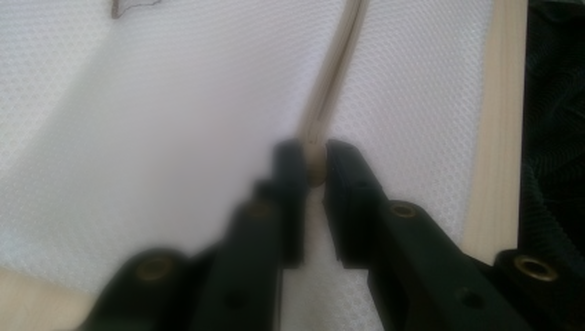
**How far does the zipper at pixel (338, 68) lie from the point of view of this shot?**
15.6 centimetres

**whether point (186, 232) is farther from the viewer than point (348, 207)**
yes

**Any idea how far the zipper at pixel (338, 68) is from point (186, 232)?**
10.8 centimetres

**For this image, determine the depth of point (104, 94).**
13.7 centimetres

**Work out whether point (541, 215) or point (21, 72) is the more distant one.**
point (541, 215)

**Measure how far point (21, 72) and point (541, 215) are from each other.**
27.0 centimetres

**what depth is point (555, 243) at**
15.5 centimetres

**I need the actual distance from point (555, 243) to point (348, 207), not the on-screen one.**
14.6 centimetres

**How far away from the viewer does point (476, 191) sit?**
14.8 centimetres

